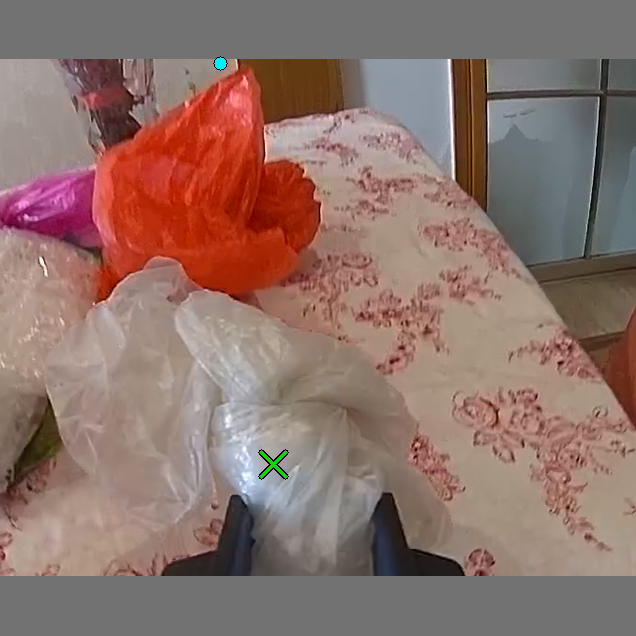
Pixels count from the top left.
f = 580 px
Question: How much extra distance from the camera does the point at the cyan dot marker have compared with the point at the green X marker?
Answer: It's 76.8 cm deeper.

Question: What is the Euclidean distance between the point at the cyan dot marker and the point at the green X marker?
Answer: Estimated: 90.4 cm.

